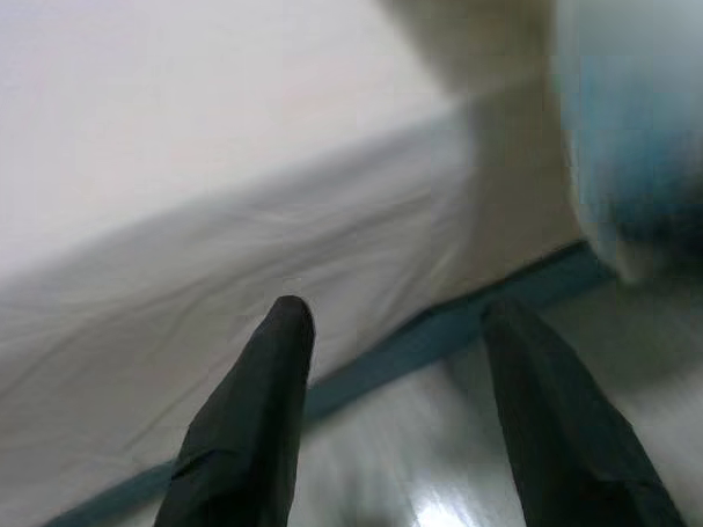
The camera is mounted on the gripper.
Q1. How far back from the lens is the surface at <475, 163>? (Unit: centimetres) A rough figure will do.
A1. around 26 cm

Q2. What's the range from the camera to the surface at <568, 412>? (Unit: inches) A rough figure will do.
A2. around 3 in

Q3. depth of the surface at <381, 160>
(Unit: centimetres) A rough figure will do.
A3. around 25 cm

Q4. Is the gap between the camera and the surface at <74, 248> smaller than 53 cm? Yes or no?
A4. yes

